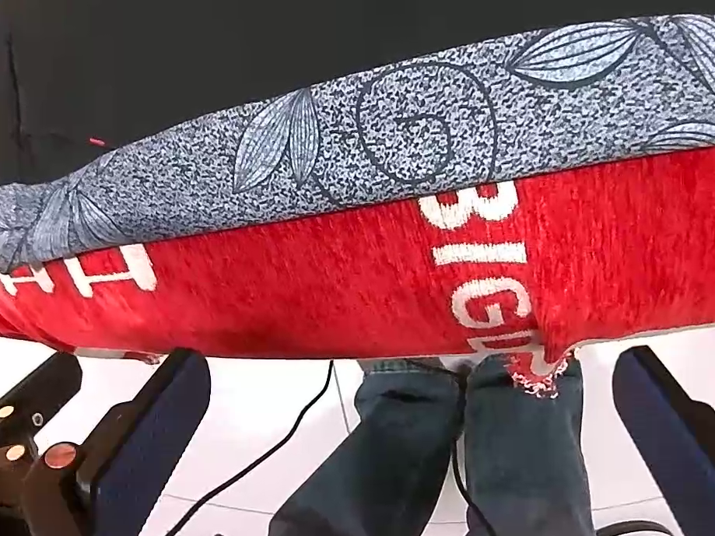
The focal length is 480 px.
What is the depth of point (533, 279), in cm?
18.8
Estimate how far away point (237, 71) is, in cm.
17.3
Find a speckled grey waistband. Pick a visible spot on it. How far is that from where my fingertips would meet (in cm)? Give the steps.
Where the fingertips would meet: at (414, 352), depth ≈ 12.9 cm
Speckled grey waistband: at (566, 97), depth ≈ 15.5 cm
Forward = object depth - fingertip depth = 15.5 - 12.9 = 2.6 cm
Right of the fingertips ≈ 5.3 cm
Down from the fingertips ≈ -7.9 cm
Distance = √(forward² + right² + down²) = √(2.6² + 5.3² + (-7.9)²) = 9.9 cm
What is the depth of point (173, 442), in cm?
9.1
